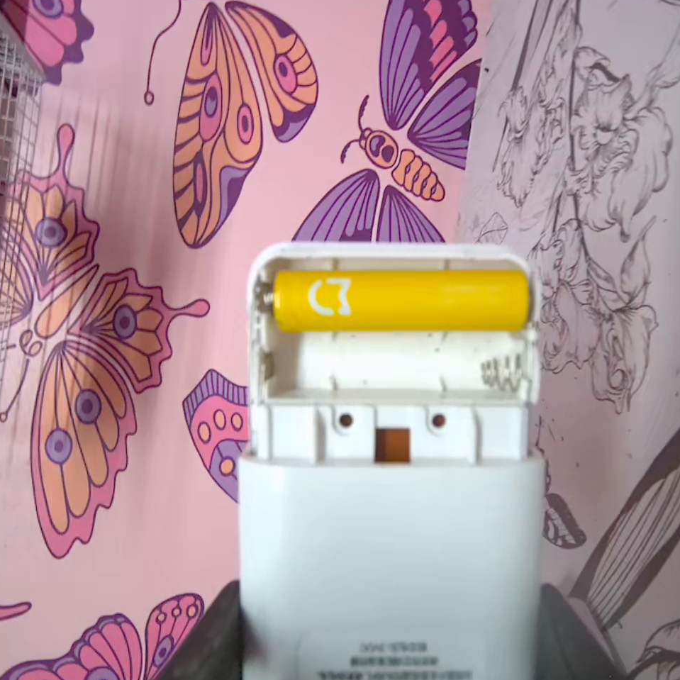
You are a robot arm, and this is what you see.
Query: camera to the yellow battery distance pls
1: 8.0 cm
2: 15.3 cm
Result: 1
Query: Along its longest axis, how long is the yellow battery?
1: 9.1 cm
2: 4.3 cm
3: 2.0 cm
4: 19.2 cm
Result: 2
